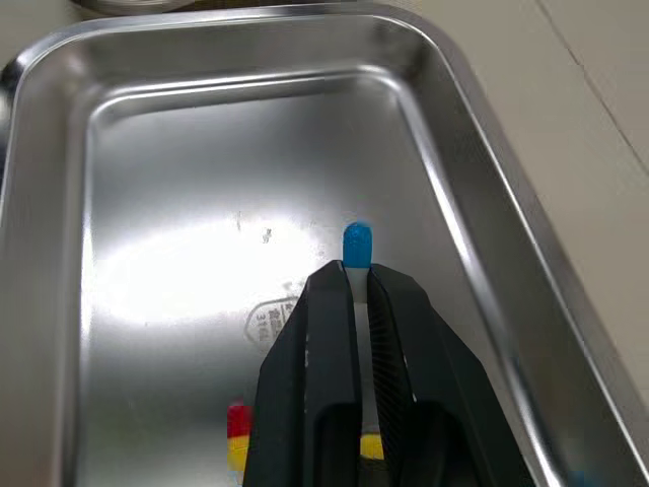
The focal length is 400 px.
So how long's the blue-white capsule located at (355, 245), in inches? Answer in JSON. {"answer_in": 0.8}
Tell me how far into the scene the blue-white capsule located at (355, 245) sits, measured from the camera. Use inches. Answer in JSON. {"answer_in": 3.7}
